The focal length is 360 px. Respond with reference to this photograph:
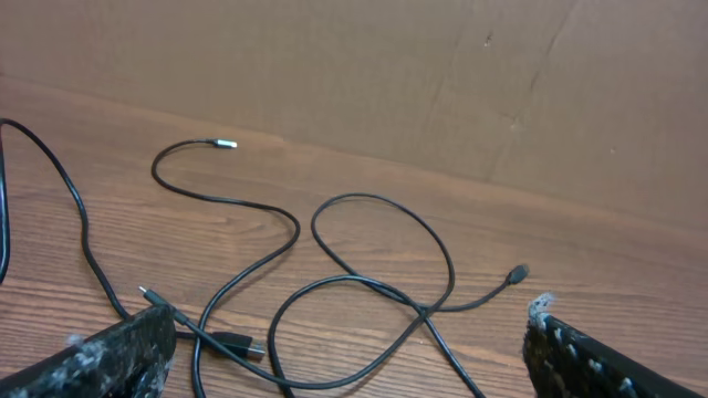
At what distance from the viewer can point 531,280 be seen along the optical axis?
0.42 m

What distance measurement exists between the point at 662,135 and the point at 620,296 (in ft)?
1.18

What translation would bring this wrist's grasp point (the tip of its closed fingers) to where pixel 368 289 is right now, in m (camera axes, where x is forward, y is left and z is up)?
(0.252, -0.014, -0.053)

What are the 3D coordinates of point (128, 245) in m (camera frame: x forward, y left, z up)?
(0.319, 0.203, -0.041)

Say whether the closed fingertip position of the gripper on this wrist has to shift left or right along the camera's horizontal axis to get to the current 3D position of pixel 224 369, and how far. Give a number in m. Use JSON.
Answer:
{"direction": "left", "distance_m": 0.090}

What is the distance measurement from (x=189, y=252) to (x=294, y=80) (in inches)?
13.31

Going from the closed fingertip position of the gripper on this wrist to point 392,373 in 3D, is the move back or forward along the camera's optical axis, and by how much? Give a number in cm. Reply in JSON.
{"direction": "forward", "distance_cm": 18.1}

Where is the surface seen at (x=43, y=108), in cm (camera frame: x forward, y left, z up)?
(49.3, 43.2, 12.6)

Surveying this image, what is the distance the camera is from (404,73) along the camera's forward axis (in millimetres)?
563

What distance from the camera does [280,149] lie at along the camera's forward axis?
560mm

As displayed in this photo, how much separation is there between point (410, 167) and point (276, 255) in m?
0.35

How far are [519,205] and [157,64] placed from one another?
62.1 centimetres

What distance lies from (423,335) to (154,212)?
0.951ft

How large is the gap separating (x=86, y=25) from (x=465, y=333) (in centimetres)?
65.2

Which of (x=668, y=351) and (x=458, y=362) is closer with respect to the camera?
(x=458, y=362)

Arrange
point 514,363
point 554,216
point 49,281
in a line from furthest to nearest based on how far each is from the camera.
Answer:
point 554,216 → point 514,363 → point 49,281

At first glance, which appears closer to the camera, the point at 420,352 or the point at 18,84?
the point at 420,352

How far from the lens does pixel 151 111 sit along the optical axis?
1.866ft

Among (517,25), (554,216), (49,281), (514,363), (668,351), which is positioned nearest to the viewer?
(49,281)

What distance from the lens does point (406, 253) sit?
0.41 m

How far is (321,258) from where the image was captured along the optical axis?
369 mm

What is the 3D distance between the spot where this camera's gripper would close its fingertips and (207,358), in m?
0.20

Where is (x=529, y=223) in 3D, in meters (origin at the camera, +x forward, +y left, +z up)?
(0.553, -0.269, -0.037)

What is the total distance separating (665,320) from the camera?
423 millimetres

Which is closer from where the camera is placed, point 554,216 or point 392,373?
point 392,373

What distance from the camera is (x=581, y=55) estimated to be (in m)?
0.55

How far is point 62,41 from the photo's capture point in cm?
53.2
